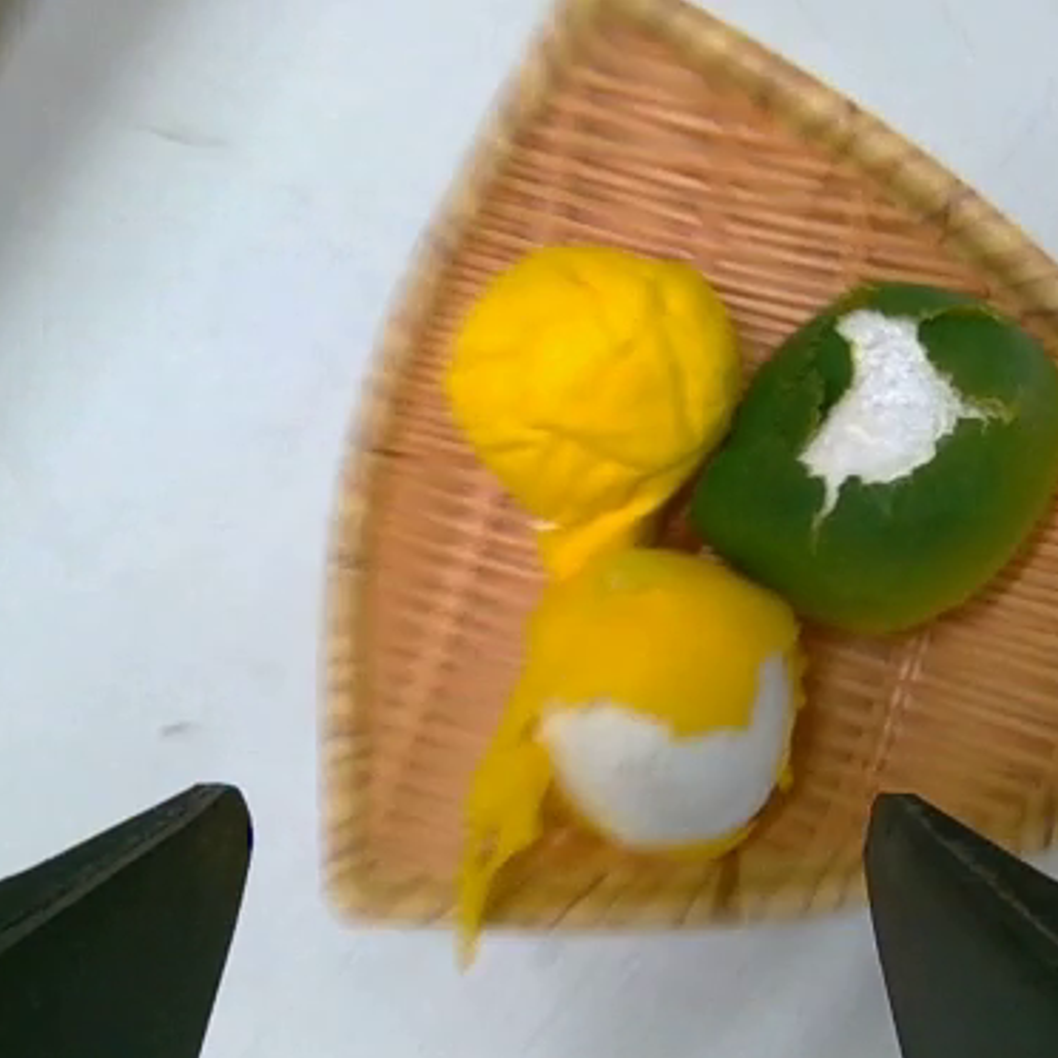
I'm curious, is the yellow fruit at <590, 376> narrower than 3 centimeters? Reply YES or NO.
NO.

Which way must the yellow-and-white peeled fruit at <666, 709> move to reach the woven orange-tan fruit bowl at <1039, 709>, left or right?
Right.

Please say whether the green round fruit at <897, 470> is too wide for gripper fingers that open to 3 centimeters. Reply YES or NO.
YES.

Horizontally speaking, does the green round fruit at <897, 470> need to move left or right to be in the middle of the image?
Left.

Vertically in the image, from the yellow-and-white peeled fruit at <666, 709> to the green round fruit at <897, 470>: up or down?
Up.

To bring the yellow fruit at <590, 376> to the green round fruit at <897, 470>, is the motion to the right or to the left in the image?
Right.

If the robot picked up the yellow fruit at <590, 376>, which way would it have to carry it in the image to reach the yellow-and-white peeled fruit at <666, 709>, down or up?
Down.

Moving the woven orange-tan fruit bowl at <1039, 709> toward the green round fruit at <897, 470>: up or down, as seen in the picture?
Up.

